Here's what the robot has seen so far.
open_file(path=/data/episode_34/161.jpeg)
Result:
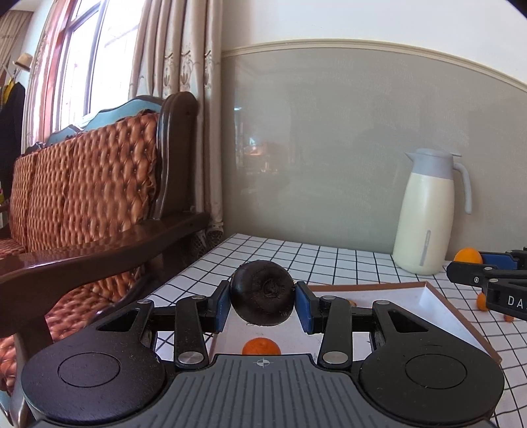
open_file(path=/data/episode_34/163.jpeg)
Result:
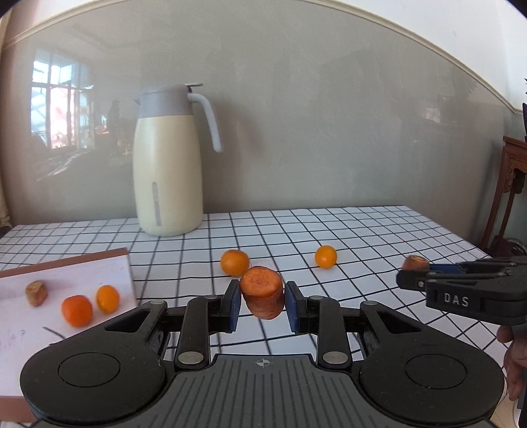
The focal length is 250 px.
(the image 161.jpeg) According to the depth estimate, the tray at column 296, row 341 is 29.2 centimeters from the camera.
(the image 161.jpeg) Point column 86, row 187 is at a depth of 63.7 centimeters.
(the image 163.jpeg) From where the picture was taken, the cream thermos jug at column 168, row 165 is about 38.3 centimeters away.
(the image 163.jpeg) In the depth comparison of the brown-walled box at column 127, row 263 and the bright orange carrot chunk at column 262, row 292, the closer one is the bright orange carrot chunk.
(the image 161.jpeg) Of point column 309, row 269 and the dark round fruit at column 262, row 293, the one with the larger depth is point column 309, row 269.
